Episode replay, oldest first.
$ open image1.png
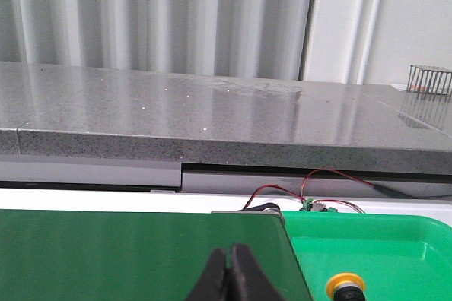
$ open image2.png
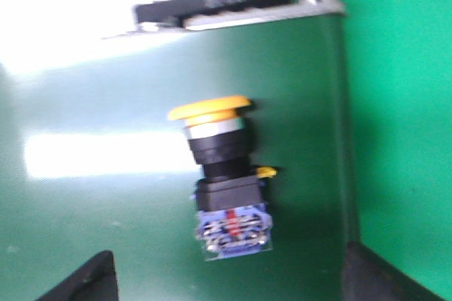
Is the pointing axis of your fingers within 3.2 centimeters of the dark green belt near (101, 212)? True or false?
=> false
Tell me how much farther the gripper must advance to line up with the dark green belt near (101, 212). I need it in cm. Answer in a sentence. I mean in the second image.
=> I'd say 9 centimeters.
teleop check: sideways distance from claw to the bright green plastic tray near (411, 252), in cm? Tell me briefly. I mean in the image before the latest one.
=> 23 centimeters to the right or so.
